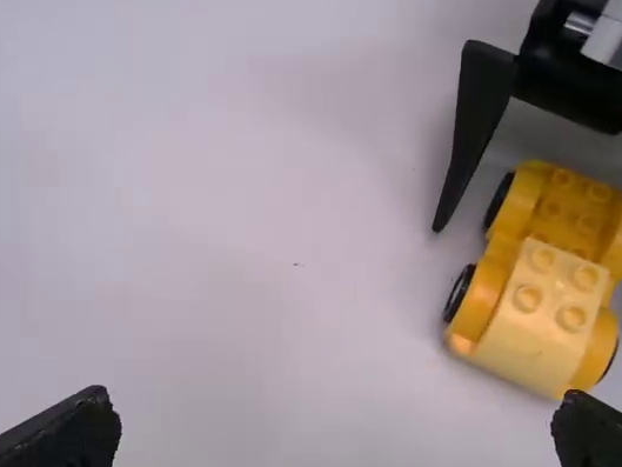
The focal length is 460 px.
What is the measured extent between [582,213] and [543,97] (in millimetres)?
57

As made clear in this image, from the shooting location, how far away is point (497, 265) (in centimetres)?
17.4

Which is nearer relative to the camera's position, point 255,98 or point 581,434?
point 581,434

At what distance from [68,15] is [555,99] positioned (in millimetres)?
285

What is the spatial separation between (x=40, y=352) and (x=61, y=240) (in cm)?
5.5

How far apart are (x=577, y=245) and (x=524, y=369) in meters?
0.060

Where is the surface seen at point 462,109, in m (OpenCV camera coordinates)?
(0.060, -0.049, 0.180)

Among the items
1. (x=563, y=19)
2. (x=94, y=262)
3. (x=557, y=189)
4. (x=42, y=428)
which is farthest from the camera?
(x=94, y=262)

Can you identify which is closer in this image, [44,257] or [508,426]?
[508,426]

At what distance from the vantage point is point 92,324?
0.214m

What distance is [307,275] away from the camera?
213 mm

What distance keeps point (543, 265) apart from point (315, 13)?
0.198m

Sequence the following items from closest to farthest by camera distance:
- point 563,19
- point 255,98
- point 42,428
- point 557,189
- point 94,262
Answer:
point 42,428
point 563,19
point 557,189
point 94,262
point 255,98

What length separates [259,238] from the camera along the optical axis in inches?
8.76

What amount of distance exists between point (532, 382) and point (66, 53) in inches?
11.90

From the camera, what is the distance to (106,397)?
93 millimetres

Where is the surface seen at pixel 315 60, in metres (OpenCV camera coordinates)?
(0.003, -0.097, 0.261)

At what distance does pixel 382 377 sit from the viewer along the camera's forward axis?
0.192 metres

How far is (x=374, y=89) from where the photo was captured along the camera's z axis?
0.818 ft

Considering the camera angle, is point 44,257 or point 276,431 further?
point 44,257

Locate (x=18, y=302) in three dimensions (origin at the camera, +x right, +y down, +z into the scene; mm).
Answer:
(-139, 33, 221)

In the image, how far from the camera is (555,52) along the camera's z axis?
189 mm

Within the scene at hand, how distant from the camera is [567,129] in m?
0.230
